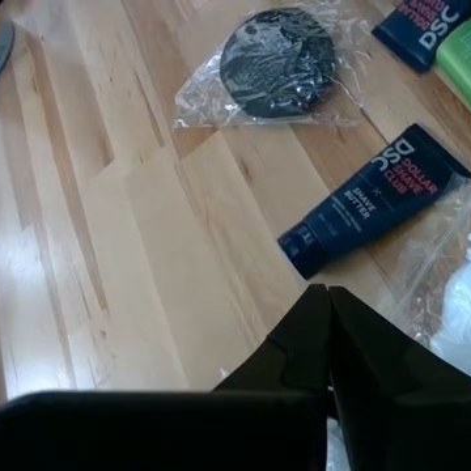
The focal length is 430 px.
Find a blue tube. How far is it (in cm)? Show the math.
Pixel: (398, 185)
Opposite edges: (291, 261), (444, 149)
Size in pixels = √((444 - 291)² + (261 - 149)²) = 190 px
Physical size ≈ 10.1 cm
Depth = focal length · physical size / size in pixels = 430 · 10.1 / 190 = 22.9 cm
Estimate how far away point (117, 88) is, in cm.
36.8
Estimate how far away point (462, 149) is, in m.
0.23
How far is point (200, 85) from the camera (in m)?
0.32
